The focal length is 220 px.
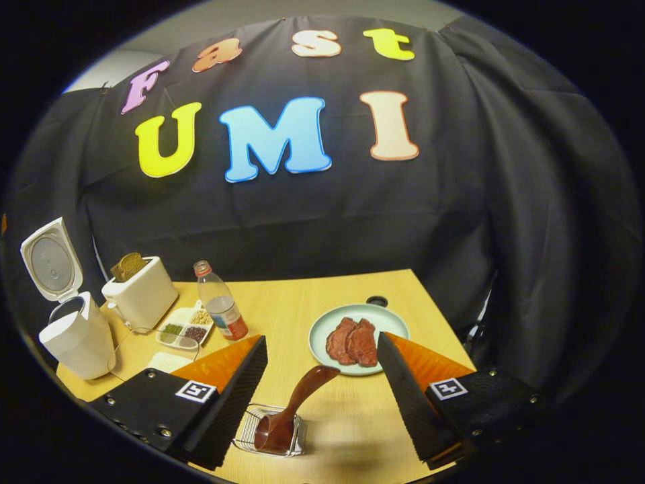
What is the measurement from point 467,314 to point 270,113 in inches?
46.52

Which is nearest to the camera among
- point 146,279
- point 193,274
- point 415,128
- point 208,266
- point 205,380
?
point 205,380

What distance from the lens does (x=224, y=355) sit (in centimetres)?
10.4

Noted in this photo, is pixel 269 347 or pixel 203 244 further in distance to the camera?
pixel 203 244

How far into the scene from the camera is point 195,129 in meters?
0.59

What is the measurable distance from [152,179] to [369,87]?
2.978ft

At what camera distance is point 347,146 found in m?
0.63

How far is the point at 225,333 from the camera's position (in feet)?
1.22

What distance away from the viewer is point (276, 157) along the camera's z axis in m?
0.64

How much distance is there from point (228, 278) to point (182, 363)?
0.47 meters

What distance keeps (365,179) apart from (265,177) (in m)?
0.32

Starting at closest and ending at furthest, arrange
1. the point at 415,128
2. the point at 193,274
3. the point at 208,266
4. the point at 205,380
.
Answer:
1. the point at 205,380
2. the point at 208,266
3. the point at 415,128
4. the point at 193,274

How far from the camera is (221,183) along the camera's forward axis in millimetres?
664

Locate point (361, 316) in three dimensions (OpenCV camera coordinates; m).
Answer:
(0.087, 0.185, 0.447)

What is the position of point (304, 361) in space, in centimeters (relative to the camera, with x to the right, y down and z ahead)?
(-3.4, 25.9, 35.5)

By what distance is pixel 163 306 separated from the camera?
502 mm

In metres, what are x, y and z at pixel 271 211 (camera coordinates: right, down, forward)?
(-0.167, -0.115, 0.697)

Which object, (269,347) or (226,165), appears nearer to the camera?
(269,347)

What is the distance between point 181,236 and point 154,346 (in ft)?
1.60

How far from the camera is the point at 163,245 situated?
72.2 centimetres

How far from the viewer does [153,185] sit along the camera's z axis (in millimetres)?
638

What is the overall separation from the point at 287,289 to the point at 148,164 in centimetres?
78.3

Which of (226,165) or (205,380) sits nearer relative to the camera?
(205,380)
